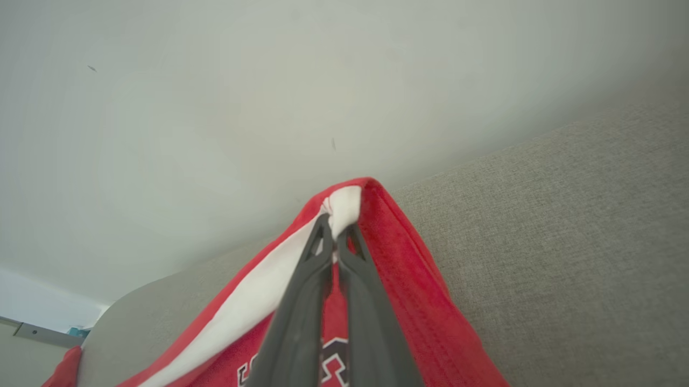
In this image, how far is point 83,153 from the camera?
1.261 ft

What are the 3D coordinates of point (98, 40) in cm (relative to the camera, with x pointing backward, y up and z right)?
(-27.0, 16.5, -26.3)

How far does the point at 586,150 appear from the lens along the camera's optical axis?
19.3cm

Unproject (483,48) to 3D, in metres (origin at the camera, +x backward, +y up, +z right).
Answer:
(-0.259, 0.144, 0.139)

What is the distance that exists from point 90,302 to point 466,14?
123.9 cm

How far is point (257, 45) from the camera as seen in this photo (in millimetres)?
269

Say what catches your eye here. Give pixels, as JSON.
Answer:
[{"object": "garment", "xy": [409, 279]}]

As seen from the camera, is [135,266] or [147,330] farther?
[135,266]

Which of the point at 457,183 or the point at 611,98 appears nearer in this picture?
the point at 457,183

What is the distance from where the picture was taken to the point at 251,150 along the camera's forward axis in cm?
36.4

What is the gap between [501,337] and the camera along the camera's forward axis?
150 mm

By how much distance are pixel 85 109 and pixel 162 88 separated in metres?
0.13

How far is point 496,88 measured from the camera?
11.26 inches

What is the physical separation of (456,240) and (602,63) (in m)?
0.25

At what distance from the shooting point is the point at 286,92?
0.30 meters

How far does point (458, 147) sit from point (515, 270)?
8.12 inches

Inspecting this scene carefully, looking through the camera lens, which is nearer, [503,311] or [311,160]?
[503,311]

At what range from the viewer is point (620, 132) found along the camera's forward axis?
0.19 m
